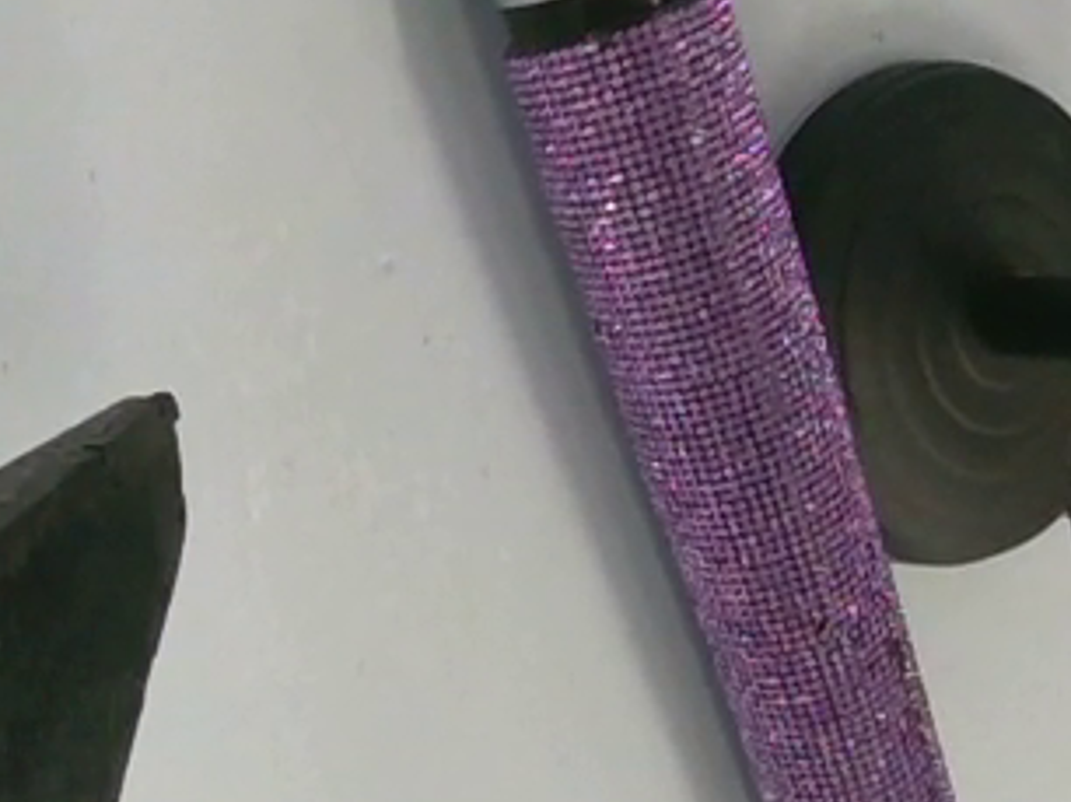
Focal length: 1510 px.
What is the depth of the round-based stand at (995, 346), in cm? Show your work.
True size: about 10.6 cm
Opposite edges: (917, 64), (1045, 523)
Size in the image = sqrt((1045 - 917)^2 + (523 - 64)^2) = 477 px
Depth = focal length * true size / size in the image = 1510 * 10.6 / 477 = 33.6 cm
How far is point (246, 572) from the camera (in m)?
0.249
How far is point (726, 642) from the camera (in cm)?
28.1
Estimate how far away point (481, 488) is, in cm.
27.4
